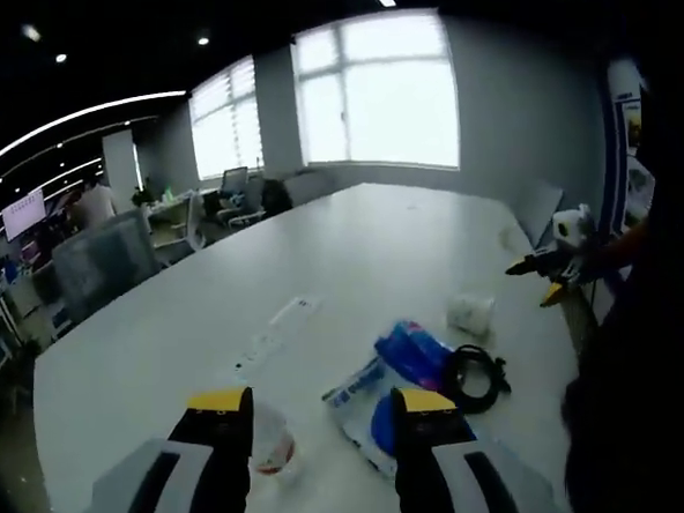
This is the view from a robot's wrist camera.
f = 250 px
- the surface at <151, 414> / the cup located at <471, 313> distance: 600 mm
- the cup located at <471, 313> distance from lens: 387 mm
- depth at the surface at <387, 300>: 486 mm
- Distance (the surface at <385, 272>, the surface at <432, 251>): 175 mm
- measured distance the surface at <387, 300> to the surface at <194, 369>: 403 mm
- the surface at <385, 272> z-depth: 586 mm
- farther target (the surface at <432, 251>, the surface at <294, 328>): the surface at <432, 251>
- deeper object, the surface at <151, 414> vs the surface at <462, 283>: the surface at <462, 283>
